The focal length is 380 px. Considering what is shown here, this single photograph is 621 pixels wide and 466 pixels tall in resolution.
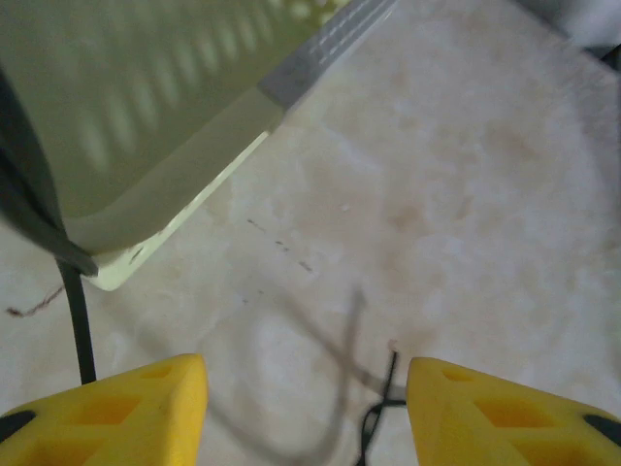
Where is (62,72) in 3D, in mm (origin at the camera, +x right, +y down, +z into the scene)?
(-108, -73, 168)

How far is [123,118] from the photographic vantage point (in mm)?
171

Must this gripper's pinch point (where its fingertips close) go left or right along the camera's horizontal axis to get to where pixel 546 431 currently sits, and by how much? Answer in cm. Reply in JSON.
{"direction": "right", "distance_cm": 3.8}

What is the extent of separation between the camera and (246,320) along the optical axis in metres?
0.163

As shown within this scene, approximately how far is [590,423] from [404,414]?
0.396 feet

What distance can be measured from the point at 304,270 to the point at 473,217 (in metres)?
0.117

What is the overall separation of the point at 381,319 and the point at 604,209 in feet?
0.713

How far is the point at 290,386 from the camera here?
15.9 cm

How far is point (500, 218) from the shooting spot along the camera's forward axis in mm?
238

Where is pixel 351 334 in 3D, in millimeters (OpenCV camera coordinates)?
(22, 45, 177)

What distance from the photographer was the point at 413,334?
0.188 metres

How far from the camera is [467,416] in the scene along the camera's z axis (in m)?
0.064

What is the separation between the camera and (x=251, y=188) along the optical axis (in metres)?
0.185

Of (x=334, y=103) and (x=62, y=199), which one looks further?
(x=334, y=103)

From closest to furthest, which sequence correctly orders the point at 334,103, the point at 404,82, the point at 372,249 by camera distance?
the point at 372,249 < the point at 334,103 < the point at 404,82

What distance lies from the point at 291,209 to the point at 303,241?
0.017 meters

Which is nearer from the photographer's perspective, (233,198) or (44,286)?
(44,286)

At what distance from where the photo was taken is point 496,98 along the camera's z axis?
28.1cm

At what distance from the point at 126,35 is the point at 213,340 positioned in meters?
0.153

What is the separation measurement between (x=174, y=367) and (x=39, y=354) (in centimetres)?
8.3

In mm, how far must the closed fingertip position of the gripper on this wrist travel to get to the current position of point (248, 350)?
70

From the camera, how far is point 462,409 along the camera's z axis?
2.63 inches

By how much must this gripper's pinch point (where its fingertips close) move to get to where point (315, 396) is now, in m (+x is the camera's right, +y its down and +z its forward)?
(0.004, 0.034, 0.068)

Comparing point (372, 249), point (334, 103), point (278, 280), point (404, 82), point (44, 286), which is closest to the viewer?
point (44, 286)

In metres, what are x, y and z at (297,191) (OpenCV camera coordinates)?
(-0.003, -0.022, 0.193)

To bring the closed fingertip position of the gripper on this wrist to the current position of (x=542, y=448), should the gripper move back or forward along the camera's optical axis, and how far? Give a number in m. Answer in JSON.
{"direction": "back", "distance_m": 0.034}
